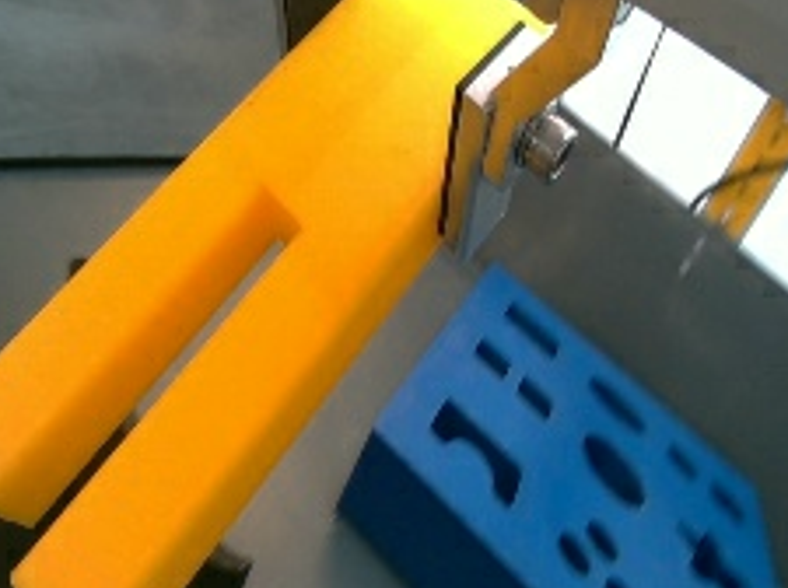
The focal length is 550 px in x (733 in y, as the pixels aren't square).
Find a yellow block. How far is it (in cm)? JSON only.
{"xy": [337, 155], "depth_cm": 12.1}
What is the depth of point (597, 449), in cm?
36.1
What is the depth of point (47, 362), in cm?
10.8
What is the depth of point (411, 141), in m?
0.121
